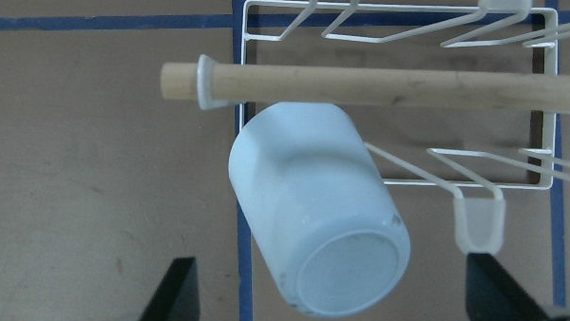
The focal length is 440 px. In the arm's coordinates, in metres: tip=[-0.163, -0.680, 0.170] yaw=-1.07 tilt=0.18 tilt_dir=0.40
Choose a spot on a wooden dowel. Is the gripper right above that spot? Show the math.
Wooden dowel: at (234, 82)
Spot straight below the gripper: (325, 251)
Gap right in the image ≈ -0.032 m
Gap up in the image ≈ 0.067 m
Image right, in the arm's axes = (cos(yaw), sin(yaw)) = (cos(-1.07), sin(-1.07)) = (0.480, -0.877)
Image up, in the arm's axes = (-sin(yaw), cos(yaw)) = (0.877, 0.480)
Move = gap right × image right + gap up × image up = -0.032 × (0.480, -0.877) + 0.067 × (0.877, 0.480) = (0.043, 0.060) m
Target = tip + move = (-0.163, -0.680) + (0.043, 0.060) = (-0.120, -0.620) m
Length of the move = √(0.043² + 0.060²) = 0.074 m
Lined up (within 0.02 m)? 0.074 ≥ 0.02, so no
